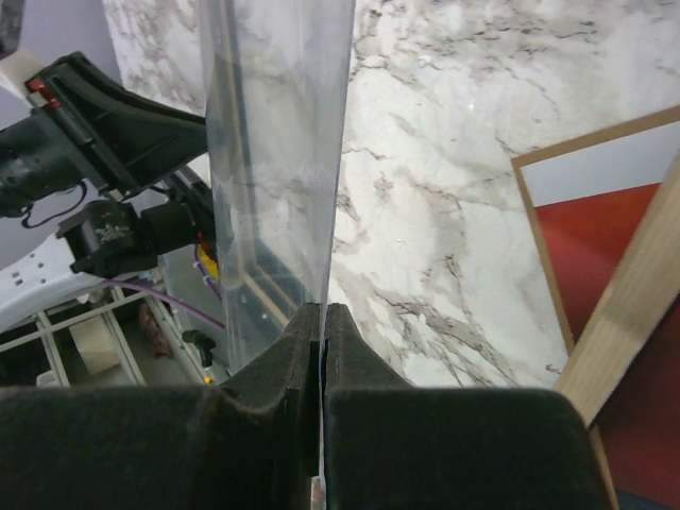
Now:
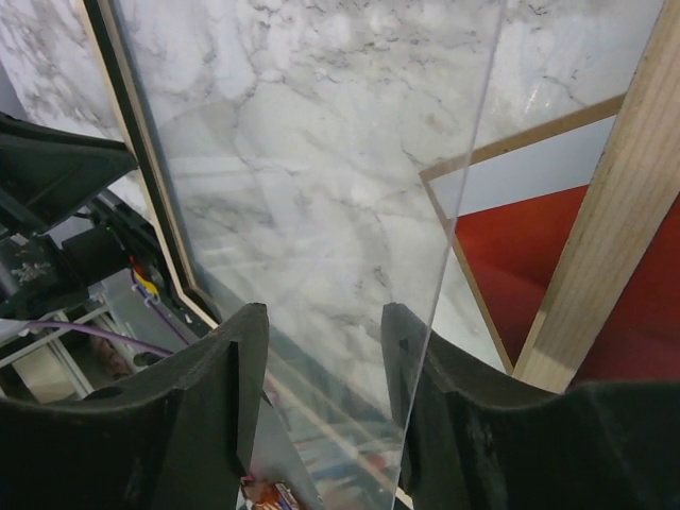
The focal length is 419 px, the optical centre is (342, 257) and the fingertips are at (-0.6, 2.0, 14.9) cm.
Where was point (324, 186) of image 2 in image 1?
[409, 171]
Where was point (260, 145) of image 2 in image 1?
[351, 128]
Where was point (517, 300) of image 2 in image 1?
[593, 293]
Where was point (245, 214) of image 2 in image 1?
[321, 196]
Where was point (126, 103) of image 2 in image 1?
[225, 85]
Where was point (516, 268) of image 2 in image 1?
[599, 260]
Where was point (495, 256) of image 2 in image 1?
[579, 247]
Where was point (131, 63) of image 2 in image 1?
[235, 47]
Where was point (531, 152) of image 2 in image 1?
[634, 141]
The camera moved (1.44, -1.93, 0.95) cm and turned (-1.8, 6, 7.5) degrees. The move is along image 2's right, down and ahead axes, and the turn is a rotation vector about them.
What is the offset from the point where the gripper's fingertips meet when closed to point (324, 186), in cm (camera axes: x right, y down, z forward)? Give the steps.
Match in image 1: (409, 171)
Lens distortion: small
Corrected for the turn = (409, 171) rotated by (1.8, -6, -7.5) degrees = (352, 153)
Parallax in y = 153 − 186 = -33 px
Pixels from centre = 153 − 257 = -104 px
Depth = (focal length × move down − pixels from centre × move ahead) ÷ parallax = (419 × (-1.93) − (-104) × 0.95) ÷ (-33) = (-808.67 − (-98.8)) ÷ (-33) = -709.87 ÷ (-33) = 21.5 cm
Right of the camera = (x − centre x) × depth ÷ focal length = (324 − 342) × 21.5 ÷ 419 = -0.9 cm
Down from the camera = (y − centre y) × depth ÷ focal length = (186 − 257) × 21.5 ÷ 419 = -3.6 cm
From the fingertips = (right, down, depth) − fingertips = (-0.9, -3.6, 21.5) − (-0.6, 2.0, 14.9) = (-0.3, -5.6, 6.6) cm
Between the fingers? no
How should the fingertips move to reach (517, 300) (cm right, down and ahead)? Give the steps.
Match in image 1: (593, 293)
Lens distortion: small
Corrected for the turn = (593, 293) rotated by (1.8, -6, -7.5) degrees = (538, 250)
Parallax in y = 250 − 300 = -50 px
Pixels from centre = 250 − 257 = -7 px
Depth = (focal length × move down − pixels from centre × move ahead) ÷ parallax = (419 × (-1.93) − (-7) × 0.95) ÷ (-50) = (-808.67 − (-6.65)) ÷ (-50) = -802.02 ÷ (-50) = 16.0 cm
Right of the camera = (x − centre x) × depth ÷ focal length = (517 − 342) × 16.0 ÷ 419 = 6.7 cm
Down from the camera = (y − centre y) × depth ÷ focal length = (300 − 257) × 16.0 ÷ 419 = 1.6 cm
From the fingertips = (right, down, depth) − fingertips = (6.7, 1.6, 16.0) − (-0.6, 2.0, 14.9) = (7.3, -0.4, 1.1) cm
Between the fingers? no
